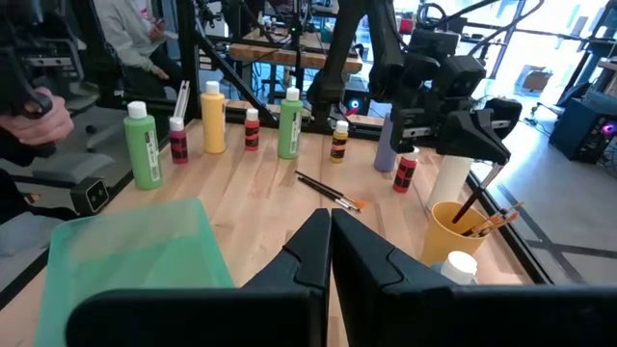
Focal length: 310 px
Query: Which one is more distant from the lens: the yellow cup at <444, 240> or the yellow bottle at <213, 99>?
Result: yellow bottle
Query: What length does the green bottle at <140, 126> have (cm)? Just the number.
Result: 16.3
Query: What's the z-distance of the green tray at <147, 249> from the camera (cm)? Just the number.
Result: 46.9
